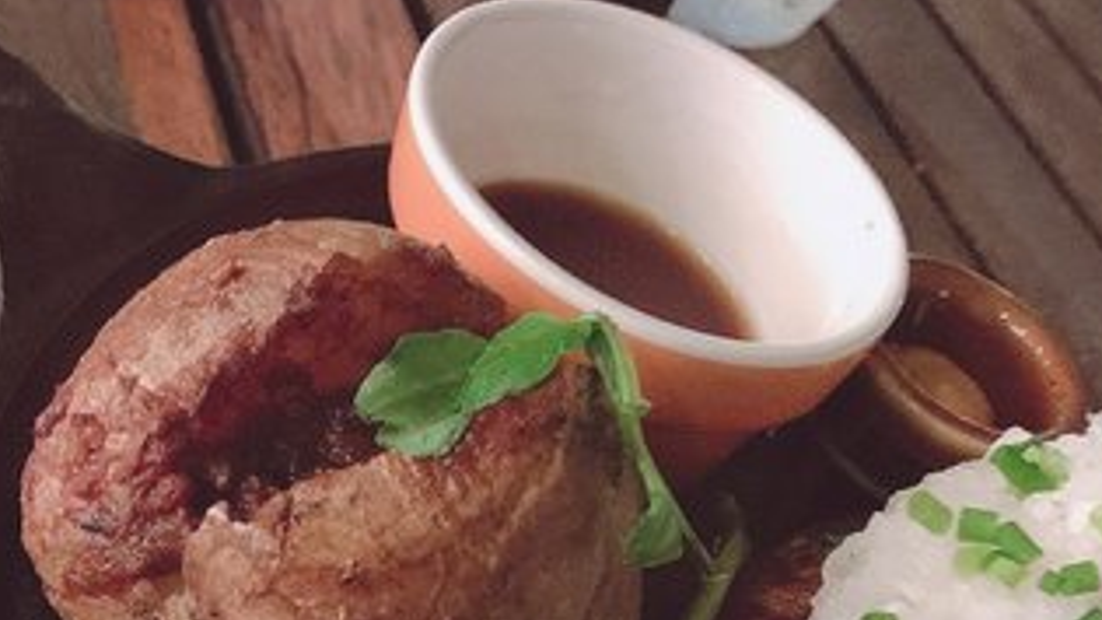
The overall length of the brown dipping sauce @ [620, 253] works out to 4.9 cm.
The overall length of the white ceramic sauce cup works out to 8.6 cm.
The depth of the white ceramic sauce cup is 43.6 cm.
